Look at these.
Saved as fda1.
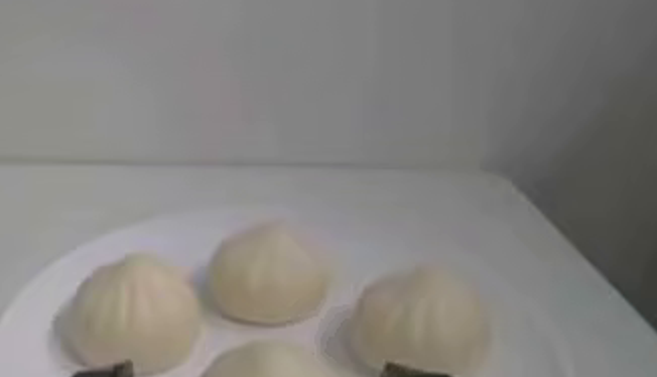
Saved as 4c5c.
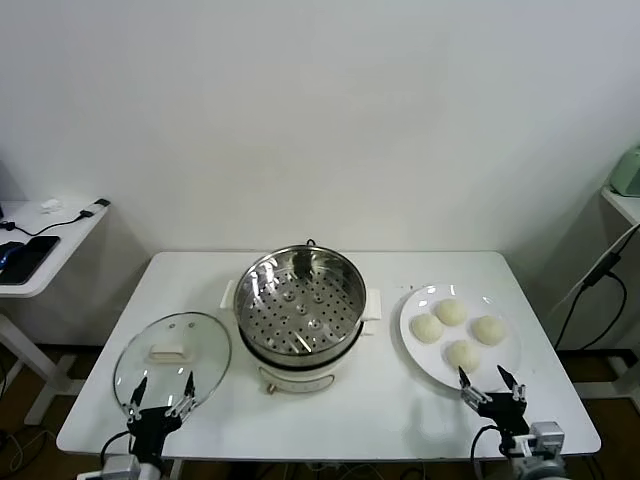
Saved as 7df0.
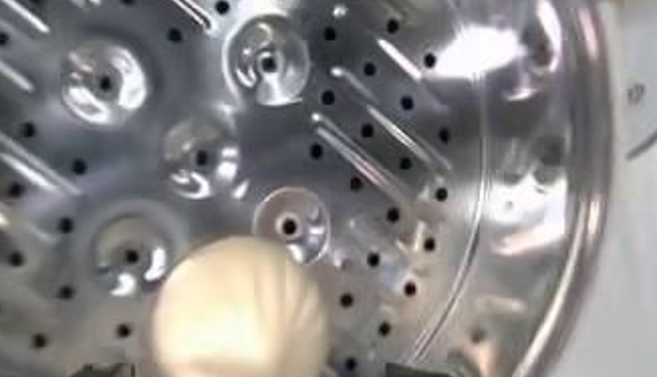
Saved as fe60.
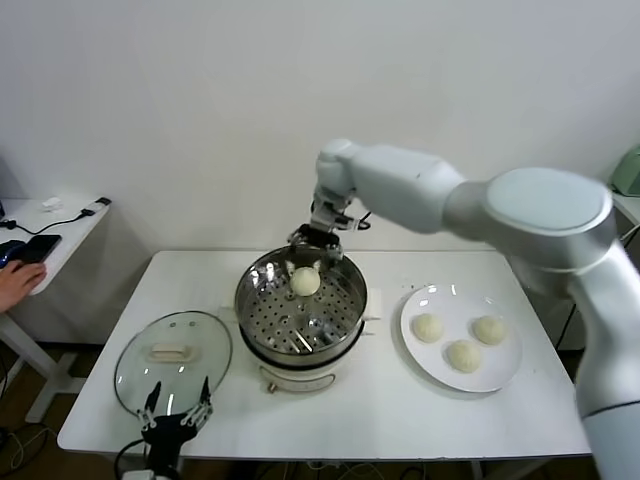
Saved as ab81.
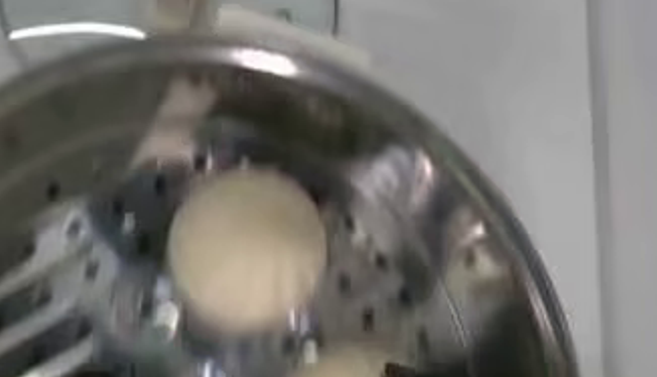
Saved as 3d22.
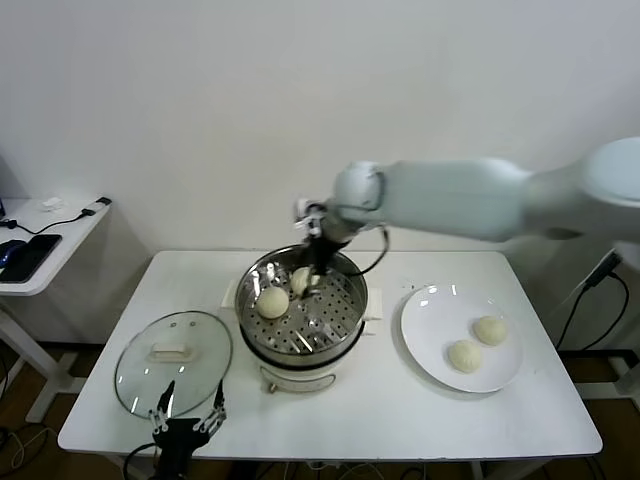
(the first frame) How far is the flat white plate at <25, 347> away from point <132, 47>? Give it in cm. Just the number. 35
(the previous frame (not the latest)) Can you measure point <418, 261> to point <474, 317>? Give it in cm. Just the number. 4
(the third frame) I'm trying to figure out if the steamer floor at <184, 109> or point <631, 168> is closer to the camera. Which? steamer floor at <184, 109>
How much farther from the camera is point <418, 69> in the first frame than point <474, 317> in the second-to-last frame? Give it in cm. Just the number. 35
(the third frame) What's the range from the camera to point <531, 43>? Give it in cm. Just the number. 31
